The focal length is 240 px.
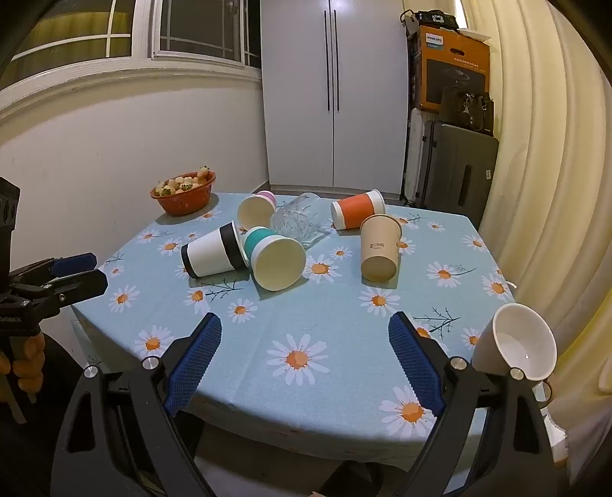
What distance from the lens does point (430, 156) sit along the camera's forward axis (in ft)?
3.354

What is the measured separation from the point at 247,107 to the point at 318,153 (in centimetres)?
60.3

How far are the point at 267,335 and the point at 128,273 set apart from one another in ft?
1.028

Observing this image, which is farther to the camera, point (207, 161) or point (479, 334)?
point (207, 161)

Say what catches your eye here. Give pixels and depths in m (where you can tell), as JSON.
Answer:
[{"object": "teal-sleeved cup", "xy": [274, 258], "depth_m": 0.297}, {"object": "white ceramic mug", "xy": [516, 346]}, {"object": "clear glass", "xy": [300, 221]}, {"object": "purple cup", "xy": [258, 210], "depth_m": 0.429}, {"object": "orange cup", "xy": [357, 208], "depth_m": 0.414}, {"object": "beige cup", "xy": [378, 249], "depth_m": 0.305}]

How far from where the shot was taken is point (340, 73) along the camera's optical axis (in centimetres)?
119.9

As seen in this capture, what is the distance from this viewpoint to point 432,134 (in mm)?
955

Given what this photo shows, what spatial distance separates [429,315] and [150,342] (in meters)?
0.365

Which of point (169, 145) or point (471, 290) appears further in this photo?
point (169, 145)

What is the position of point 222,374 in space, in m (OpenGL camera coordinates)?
(-0.085, -0.128, -0.216)

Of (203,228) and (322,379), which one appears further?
(203,228)

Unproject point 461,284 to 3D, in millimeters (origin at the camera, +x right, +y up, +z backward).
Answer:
(250, -48, -307)

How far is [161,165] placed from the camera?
2.589 ft

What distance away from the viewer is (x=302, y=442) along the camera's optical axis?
203 millimetres

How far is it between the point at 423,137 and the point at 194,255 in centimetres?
132.6

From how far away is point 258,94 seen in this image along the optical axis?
1395 mm

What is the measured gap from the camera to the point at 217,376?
0.214m

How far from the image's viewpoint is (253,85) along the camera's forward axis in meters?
1.299
